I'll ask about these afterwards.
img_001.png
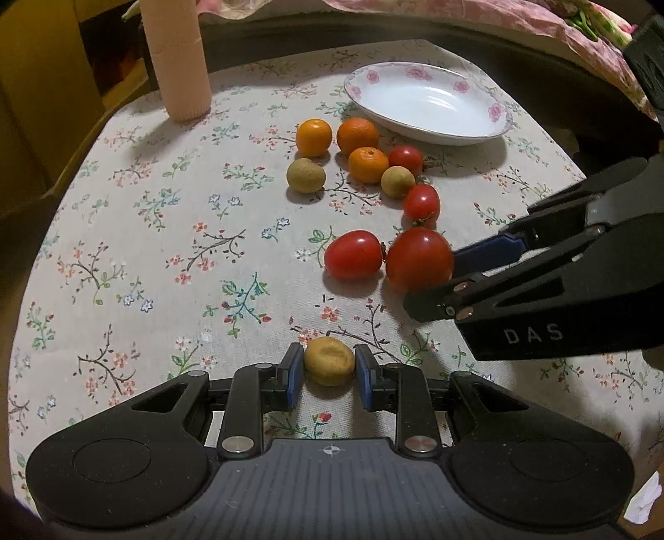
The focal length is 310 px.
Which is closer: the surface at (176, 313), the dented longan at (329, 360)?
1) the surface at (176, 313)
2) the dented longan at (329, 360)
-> 2)
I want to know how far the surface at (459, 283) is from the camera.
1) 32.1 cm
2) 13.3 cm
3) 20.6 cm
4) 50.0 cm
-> 2)
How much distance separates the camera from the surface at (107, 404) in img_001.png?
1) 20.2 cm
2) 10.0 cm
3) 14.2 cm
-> 3)
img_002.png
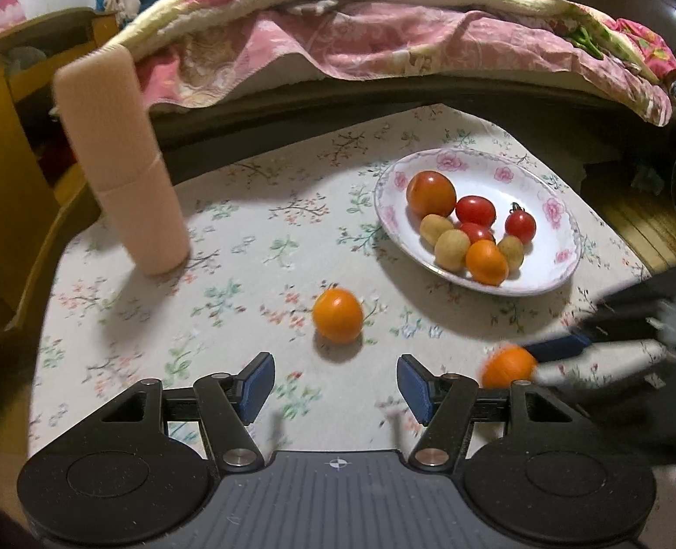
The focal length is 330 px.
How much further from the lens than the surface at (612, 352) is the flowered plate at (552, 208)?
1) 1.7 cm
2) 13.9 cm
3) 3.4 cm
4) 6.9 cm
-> 4)
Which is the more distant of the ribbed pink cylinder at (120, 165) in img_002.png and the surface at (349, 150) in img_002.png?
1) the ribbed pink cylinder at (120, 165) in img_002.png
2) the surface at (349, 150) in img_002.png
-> 2)
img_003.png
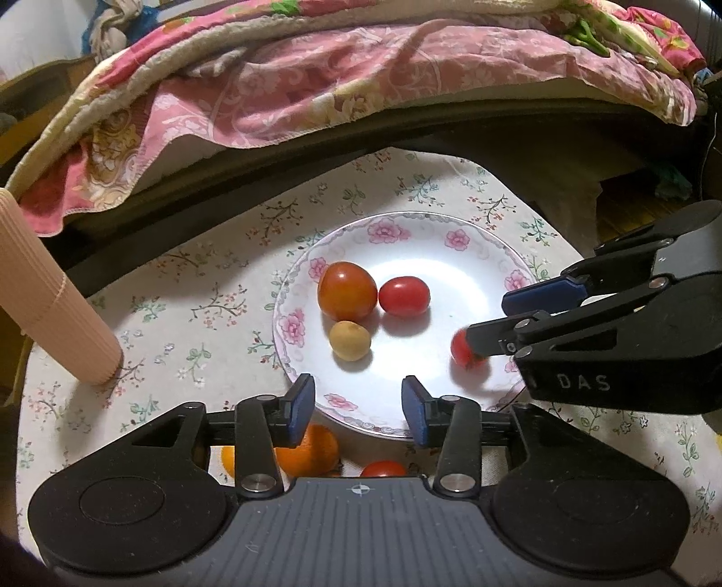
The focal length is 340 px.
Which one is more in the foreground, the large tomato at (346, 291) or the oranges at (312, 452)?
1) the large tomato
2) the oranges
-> 2)
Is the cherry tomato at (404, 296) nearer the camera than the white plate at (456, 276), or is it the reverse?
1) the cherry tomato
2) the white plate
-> 1)
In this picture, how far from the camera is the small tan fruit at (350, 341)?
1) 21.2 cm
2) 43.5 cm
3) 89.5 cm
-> 1)
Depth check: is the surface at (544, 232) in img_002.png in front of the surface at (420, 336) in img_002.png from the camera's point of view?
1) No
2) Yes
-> 1)
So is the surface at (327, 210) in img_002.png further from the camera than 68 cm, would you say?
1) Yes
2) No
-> 2)
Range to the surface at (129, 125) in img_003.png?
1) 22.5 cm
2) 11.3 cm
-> 1)
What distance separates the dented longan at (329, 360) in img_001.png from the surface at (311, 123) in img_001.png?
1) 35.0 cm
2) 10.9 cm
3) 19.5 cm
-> 3)
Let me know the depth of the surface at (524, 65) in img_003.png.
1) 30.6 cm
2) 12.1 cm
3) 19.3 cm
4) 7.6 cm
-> 1)
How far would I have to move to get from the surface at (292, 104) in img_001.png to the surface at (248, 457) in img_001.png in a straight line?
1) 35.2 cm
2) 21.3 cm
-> 1)
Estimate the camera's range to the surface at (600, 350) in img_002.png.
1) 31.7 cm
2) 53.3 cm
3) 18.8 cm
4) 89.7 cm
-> 3)
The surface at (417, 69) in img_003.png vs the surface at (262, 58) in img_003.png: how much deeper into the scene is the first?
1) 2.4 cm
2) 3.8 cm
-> 2)
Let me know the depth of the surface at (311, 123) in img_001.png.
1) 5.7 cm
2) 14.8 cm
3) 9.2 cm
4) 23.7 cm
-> 4)
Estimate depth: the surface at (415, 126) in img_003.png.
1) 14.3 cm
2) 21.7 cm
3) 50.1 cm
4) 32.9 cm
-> 4)
